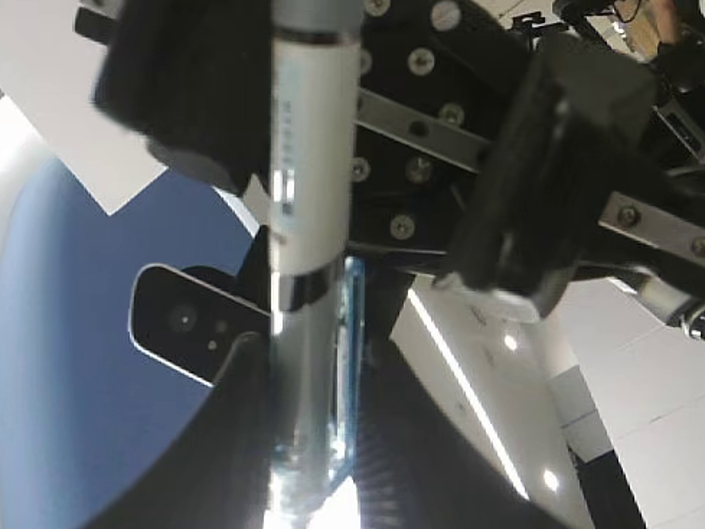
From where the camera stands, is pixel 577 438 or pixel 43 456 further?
pixel 577 438

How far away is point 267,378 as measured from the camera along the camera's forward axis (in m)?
0.105

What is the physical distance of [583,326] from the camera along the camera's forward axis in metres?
3.257

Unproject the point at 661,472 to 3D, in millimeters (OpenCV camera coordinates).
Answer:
(1142, 765, 2777)

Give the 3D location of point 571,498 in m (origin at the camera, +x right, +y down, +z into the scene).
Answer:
(1.611, 1.715, 5.499)

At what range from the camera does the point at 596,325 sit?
3.205m

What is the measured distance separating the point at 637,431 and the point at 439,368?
2.380 meters

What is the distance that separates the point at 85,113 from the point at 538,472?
5.135m

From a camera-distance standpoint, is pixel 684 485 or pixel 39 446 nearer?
pixel 39 446

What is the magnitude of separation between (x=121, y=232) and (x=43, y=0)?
1.471 meters

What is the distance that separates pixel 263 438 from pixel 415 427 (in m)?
0.021

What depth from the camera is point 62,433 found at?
6.579 feet

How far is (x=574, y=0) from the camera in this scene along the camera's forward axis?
6.514 ft

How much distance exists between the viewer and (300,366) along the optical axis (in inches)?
4.32

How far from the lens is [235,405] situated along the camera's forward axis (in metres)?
0.093

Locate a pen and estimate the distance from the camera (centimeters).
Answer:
(315, 110), 9.1 centimeters

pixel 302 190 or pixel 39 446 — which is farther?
pixel 39 446

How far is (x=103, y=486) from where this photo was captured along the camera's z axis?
80.48 inches
